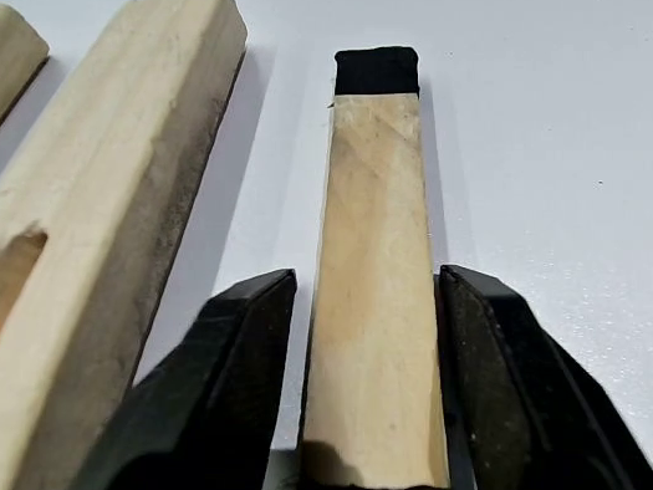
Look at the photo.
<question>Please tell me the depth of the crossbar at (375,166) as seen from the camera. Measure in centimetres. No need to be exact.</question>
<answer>11</answer>
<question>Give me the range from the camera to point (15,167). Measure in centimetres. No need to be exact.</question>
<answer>12</answer>
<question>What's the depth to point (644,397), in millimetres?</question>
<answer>83</answer>
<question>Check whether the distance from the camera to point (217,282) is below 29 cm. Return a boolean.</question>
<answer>True</answer>
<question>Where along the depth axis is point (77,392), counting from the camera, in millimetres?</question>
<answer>86</answer>
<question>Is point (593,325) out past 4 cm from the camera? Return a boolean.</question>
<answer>True</answer>
